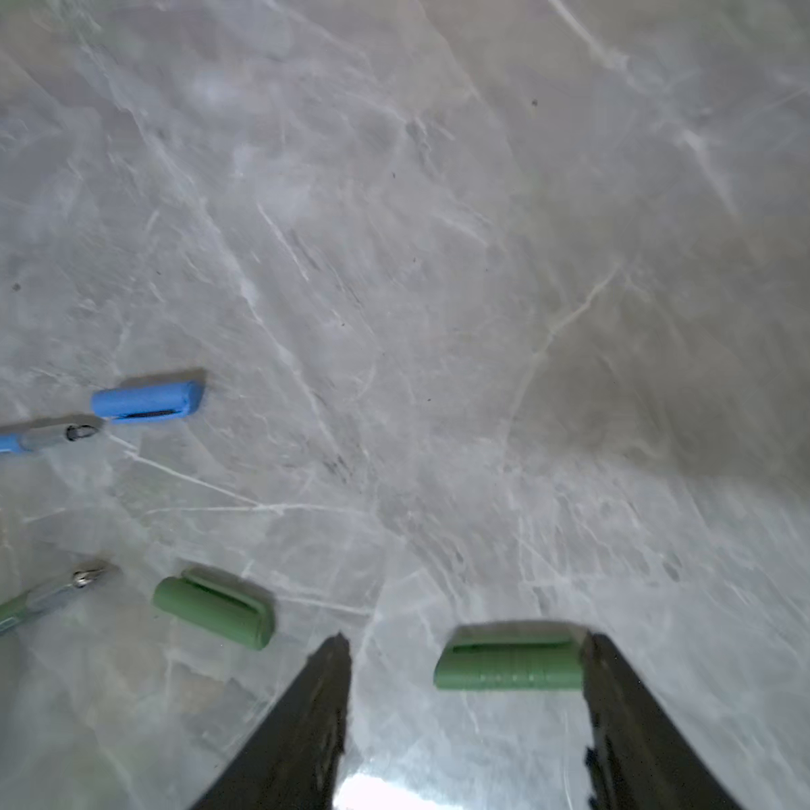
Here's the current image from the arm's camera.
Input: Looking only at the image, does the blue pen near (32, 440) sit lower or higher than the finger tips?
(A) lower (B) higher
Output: B
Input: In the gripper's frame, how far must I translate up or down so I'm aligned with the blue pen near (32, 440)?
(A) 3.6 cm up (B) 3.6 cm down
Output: B
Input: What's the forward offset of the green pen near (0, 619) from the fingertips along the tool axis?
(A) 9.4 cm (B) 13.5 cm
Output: A
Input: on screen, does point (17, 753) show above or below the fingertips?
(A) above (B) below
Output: B
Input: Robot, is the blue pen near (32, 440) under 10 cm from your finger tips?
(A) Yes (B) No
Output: B
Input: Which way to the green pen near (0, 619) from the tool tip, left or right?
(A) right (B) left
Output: B
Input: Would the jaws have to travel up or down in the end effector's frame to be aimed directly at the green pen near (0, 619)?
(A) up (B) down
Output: B
